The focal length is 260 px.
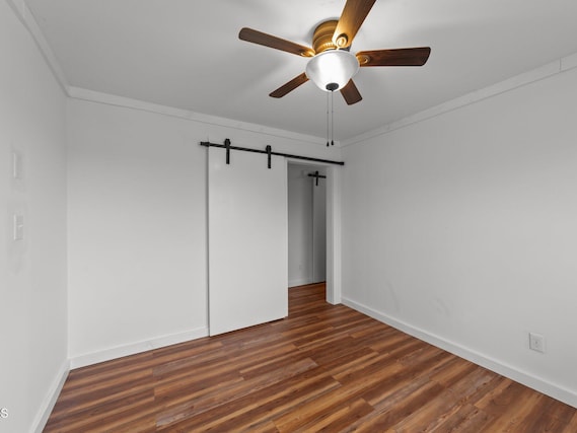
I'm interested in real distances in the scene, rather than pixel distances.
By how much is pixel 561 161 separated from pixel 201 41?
259cm

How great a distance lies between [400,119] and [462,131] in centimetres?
73

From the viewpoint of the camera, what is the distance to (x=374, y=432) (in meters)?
1.57

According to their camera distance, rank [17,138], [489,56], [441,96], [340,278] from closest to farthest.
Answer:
[17,138], [489,56], [441,96], [340,278]

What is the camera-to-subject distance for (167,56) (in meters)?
1.87

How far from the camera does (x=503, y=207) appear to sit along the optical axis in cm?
210

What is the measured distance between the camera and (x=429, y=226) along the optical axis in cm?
268

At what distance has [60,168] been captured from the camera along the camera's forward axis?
2128mm

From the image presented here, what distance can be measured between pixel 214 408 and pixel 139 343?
1188 millimetres

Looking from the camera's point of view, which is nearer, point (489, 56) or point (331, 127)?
point (489, 56)

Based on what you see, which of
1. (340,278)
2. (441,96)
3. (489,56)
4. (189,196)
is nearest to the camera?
(489,56)

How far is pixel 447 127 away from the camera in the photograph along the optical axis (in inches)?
98.3

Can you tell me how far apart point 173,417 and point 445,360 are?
2.24 meters

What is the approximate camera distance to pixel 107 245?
247cm

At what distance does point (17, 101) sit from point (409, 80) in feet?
8.24

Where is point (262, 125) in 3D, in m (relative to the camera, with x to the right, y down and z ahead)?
(-0.31, -1.11, 3.22)

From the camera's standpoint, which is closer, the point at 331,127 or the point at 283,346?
the point at 283,346

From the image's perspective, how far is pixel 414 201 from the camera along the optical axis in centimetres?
283

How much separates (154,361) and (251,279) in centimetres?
119

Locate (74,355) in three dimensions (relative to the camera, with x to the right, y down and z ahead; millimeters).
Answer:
(-1818, 1184, 2337)

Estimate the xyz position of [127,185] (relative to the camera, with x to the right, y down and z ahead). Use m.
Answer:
(-1.50, -0.29, 2.54)

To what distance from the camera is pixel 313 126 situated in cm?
322

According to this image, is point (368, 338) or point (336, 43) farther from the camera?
point (368, 338)
